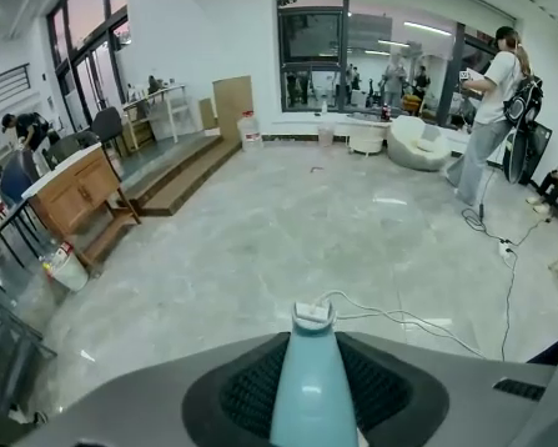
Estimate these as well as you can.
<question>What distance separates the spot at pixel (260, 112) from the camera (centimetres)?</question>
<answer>266.8</answer>
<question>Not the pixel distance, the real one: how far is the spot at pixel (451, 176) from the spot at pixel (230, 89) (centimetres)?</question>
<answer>310.8</answer>
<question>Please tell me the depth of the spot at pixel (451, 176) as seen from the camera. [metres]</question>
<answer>1.581</answer>
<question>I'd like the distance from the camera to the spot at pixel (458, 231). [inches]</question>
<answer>41.3</answer>
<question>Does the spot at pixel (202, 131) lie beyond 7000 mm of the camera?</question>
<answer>No</answer>
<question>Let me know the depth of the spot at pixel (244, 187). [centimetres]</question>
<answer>176.0</answer>
